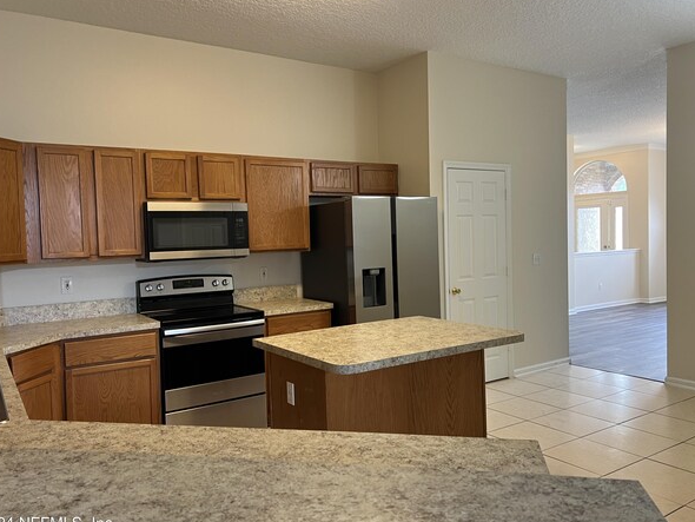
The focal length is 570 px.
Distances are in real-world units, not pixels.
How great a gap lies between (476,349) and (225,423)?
2.02 metres

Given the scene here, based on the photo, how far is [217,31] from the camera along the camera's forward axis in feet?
13.7

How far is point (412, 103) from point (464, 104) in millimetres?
469

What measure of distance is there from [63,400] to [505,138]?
167 inches

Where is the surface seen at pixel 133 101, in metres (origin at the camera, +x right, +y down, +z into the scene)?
(-1.56, -1.16, 4.15)

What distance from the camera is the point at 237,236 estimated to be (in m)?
4.19

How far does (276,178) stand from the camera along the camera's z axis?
4.42 metres

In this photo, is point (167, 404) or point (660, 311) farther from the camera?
point (660, 311)

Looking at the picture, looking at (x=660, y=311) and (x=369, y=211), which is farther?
(x=660, y=311)

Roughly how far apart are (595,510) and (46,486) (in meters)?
0.92

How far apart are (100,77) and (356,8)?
1.86 m

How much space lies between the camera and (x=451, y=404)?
2824mm

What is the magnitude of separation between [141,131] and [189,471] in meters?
3.62

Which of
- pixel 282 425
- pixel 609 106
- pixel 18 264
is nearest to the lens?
pixel 282 425

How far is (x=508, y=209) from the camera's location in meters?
5.36

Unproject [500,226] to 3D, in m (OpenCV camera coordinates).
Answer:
(1.42, -0.32, 5.31)

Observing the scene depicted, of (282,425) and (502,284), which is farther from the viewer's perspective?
(502,284)

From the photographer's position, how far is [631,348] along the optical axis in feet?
21.7

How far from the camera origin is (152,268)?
4.22m

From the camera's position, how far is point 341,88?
5.20 metres

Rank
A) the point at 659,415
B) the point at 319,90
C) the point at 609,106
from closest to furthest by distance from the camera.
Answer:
the point at 659,415, the point at 319,90, the point at 609,106

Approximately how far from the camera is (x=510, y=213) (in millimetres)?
5381

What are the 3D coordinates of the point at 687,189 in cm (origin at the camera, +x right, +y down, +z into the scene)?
(287, -61, 482)
